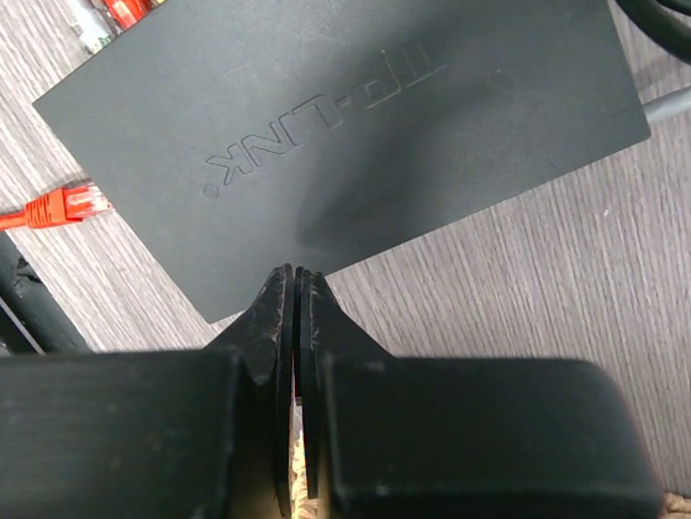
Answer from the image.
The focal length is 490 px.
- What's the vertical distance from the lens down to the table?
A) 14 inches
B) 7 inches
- B)
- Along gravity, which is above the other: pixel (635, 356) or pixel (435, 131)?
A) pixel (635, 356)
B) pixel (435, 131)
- B)
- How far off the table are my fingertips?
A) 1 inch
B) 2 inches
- B)
